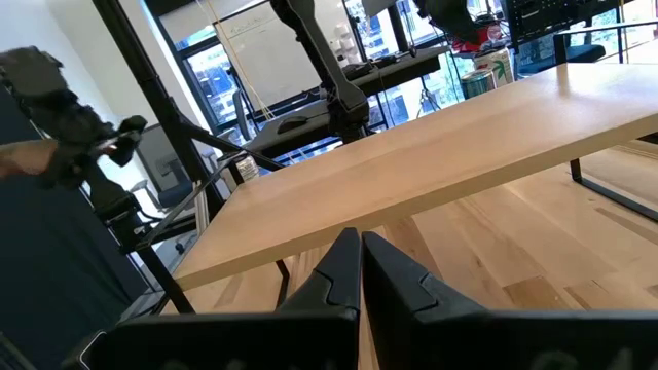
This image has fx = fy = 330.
Depth of point (59, 45) from the viewer? (Unit: cm) -> about 296.5 centimetres
What's nearer the camera in this picture, point (59, 210) or point (426, 226)? -> point (426, 226)
what depth is point (392, 338) at
(Unit: cm) -> about 7.0 centimetres
What distance is point (551, 330) from the camera at? (Unit: cm) -> about 3.5 centimetres
